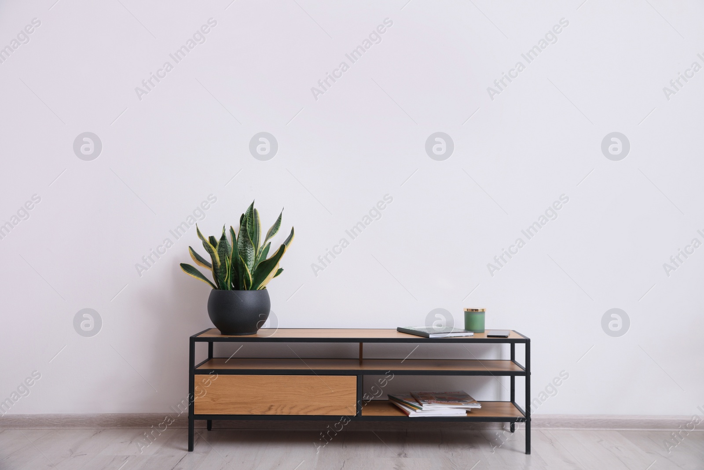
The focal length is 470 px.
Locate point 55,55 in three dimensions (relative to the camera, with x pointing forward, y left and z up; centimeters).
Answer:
(229, 144, 87)

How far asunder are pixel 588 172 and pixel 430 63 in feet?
3.02

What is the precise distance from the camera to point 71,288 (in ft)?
7.31

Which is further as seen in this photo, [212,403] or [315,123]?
[315,123]

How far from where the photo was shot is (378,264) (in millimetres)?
2230

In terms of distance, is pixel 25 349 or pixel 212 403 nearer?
pixel 212 403

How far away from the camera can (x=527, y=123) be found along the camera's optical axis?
2.27m

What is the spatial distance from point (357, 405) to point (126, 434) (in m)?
1.07

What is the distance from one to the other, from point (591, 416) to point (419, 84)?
176 centimetres

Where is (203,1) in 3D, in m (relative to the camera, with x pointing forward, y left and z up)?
(2.30, 0.72, 1.14)

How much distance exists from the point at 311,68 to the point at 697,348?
225cm

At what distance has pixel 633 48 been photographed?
2.28 metres

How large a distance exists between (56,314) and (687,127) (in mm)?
3130

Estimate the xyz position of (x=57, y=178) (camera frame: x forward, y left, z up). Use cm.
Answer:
(226, 141, 27)

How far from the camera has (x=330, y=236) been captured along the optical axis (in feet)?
7.32

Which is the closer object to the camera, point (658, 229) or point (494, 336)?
point (494, 336)

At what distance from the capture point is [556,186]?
2.25 meters

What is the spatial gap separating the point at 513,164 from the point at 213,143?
56.9 inches

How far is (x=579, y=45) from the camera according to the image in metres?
2.29

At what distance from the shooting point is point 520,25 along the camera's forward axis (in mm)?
2295

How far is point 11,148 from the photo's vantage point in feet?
7.42
